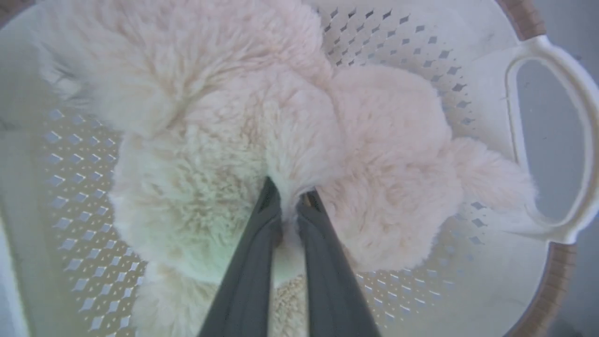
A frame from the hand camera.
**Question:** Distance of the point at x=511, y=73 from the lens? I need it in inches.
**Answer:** roughly 5.1 inches

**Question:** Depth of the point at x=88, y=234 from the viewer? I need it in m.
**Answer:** roughly 0.148 meters

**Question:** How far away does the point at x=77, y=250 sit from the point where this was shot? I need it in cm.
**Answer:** roughly 13.7 centimeters

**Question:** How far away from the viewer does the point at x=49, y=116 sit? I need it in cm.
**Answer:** roughly 12.6 centimeters

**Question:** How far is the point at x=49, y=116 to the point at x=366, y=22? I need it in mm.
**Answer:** roughly 206 millimeters

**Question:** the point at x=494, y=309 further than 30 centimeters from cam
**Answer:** no

